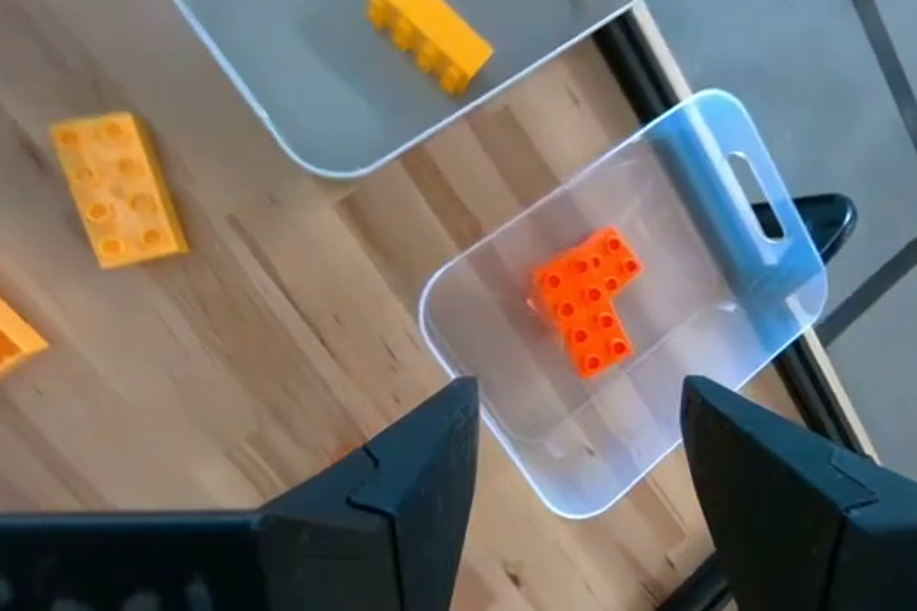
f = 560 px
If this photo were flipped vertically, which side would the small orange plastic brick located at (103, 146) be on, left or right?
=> Left.
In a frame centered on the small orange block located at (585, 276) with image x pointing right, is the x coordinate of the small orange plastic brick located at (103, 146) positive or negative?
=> Negative.
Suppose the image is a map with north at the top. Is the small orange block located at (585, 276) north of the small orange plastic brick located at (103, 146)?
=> No.
